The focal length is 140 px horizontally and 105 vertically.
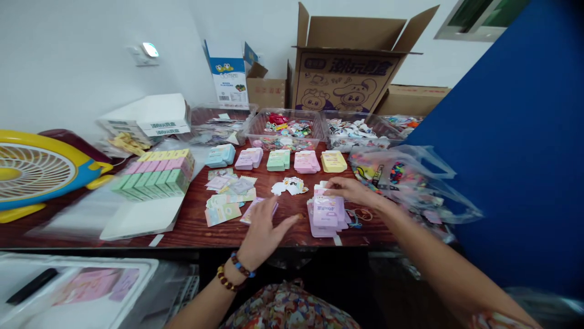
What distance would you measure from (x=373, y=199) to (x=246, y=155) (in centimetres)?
47.7

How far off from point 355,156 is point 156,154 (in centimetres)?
77.6

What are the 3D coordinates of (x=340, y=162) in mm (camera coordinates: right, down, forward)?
(217, -7, 583)

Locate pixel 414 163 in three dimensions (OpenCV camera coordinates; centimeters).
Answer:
(37.8, -0.1, 42.5)

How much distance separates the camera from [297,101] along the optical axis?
0.956 metres

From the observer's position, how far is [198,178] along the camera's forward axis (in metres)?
0.528

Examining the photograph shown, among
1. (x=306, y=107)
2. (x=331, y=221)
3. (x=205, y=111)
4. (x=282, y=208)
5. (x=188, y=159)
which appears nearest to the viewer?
(x=331, y=221)

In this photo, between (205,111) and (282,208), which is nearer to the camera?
(282,208)

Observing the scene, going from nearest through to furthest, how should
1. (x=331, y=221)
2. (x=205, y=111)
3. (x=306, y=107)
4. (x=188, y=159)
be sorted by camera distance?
(x=331, y=221) → (x=188, y=159) → (x=205, y=111) → (x=306, y=107)

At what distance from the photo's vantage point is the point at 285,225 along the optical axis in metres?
0.271

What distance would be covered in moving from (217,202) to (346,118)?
100.6 cm

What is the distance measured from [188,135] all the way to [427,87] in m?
1.438

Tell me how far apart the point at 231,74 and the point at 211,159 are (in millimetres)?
822

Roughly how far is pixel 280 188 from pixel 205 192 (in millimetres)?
249

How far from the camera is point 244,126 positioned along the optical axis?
0.648 meters

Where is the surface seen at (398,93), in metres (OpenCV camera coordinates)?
(0.695, -0.586, 0.892)

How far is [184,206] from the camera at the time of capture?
0.440 m

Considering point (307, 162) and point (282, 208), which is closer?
point (282, 208)

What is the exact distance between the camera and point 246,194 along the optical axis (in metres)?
0.469

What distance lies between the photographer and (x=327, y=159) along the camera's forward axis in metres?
0.596

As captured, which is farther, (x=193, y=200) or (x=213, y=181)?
(x=213, y=181)

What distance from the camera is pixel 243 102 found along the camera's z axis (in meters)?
1.027

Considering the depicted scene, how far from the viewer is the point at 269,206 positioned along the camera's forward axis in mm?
292
